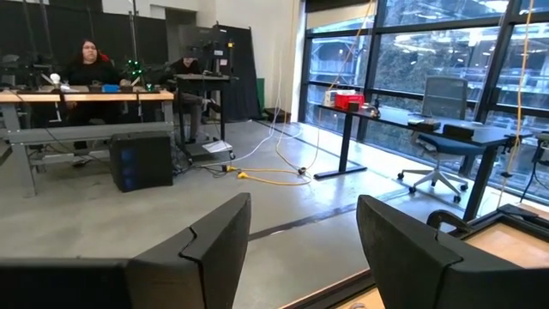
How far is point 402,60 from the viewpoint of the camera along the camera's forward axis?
12.380 ft

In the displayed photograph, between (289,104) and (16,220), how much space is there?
4199 millimetres

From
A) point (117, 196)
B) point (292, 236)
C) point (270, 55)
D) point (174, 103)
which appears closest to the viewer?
point (292, 236)

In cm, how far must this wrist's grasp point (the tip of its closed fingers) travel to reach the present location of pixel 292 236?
195.7

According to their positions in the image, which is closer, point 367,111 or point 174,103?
point 367,111

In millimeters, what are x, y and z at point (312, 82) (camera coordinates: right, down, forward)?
(659, -1378, 5131)

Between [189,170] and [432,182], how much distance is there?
2585 millimetres

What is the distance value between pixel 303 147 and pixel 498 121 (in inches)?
90.21

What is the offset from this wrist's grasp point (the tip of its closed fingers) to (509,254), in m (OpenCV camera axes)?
(0.436, 0.167, 0.416)

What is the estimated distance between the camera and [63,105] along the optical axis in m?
2.249

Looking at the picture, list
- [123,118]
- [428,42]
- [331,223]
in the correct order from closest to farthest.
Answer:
[331,223]
[123,118]
[428,42]

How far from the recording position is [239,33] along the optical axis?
4.901m

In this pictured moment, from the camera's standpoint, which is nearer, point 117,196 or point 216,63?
point 117,196

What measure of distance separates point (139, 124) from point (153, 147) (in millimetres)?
262

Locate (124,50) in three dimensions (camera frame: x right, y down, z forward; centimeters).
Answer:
(-210.2, -148.1, 380.2)

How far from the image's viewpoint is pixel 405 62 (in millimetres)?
3743

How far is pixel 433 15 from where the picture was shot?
133.53 inches

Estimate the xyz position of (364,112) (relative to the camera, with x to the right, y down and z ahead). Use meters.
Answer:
(0.788, -0.407, 2.486)

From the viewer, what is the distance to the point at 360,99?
2672 millimetres

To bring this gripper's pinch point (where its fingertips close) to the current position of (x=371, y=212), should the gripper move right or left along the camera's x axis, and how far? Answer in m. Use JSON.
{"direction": "right", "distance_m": 0.021}

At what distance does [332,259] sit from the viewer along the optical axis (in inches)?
70.06

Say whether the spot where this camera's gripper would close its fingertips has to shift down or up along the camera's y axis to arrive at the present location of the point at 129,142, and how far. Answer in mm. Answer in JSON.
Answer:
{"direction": "up", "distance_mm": 141}

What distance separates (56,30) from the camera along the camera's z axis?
3363 millimetres

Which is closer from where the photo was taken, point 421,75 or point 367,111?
point 367,111

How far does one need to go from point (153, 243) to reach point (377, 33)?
393.9 cm

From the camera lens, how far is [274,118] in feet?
17.096

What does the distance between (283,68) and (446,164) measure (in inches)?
128.32
